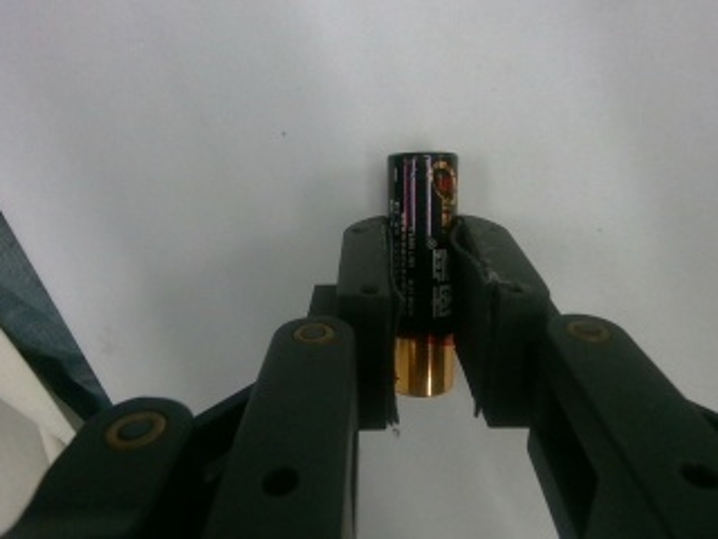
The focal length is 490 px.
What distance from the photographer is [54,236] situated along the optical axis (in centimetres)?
11.8

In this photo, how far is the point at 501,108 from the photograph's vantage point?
10.3 centimetres

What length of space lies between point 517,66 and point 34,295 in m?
0.210

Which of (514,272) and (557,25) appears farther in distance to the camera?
(557,25)

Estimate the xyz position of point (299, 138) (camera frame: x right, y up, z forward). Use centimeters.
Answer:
(-1.3, 2.9, 10.8)

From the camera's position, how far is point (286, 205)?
4.39 inches

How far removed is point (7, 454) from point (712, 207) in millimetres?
282

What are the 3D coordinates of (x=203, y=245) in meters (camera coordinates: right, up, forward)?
(-0.036, 0.005, 0.115)

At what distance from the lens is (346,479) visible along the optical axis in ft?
0.159

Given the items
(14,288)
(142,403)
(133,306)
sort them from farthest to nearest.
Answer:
(14,288) → (133,306) → (142,403)

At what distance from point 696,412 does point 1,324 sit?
25.2 centimetres

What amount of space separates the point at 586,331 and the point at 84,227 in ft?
0.361

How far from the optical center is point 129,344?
0.399 ft

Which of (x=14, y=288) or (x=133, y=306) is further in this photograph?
(x=14, y=288)

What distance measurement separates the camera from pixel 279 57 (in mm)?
106

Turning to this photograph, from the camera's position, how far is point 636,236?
0.347 ft

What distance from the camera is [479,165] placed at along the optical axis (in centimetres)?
10.6

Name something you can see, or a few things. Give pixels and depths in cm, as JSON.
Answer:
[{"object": "battery", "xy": [422, 284], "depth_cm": 8.8}]
